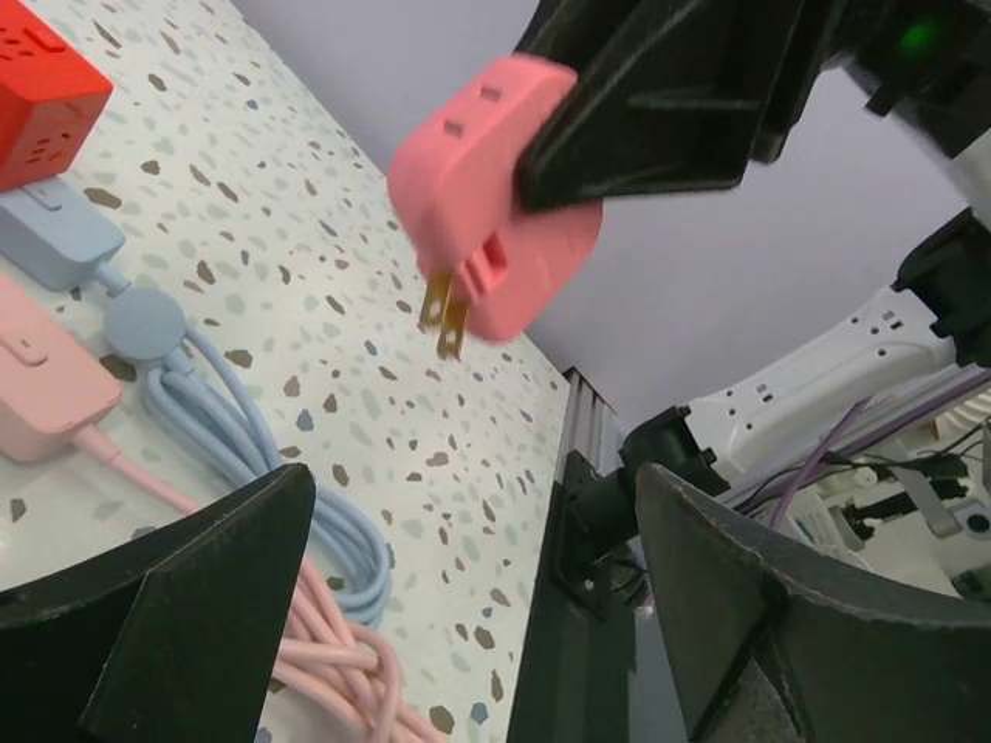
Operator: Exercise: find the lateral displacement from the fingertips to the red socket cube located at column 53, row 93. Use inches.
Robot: My estimate is 7.4 in left.
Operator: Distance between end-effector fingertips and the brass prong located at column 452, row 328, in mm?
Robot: That's about 38 mm.
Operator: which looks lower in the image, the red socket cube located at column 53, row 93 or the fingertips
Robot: The fingertips are lower in the image.
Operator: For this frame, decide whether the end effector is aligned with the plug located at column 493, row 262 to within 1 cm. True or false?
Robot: false
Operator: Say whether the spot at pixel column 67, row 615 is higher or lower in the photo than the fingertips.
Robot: The spot at pixel column 67, row 615 is lower in the photo.
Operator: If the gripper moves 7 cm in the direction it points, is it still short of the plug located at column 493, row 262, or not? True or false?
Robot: false
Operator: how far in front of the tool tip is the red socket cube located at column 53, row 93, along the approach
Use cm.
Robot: 18.8 cm from the fingertips.
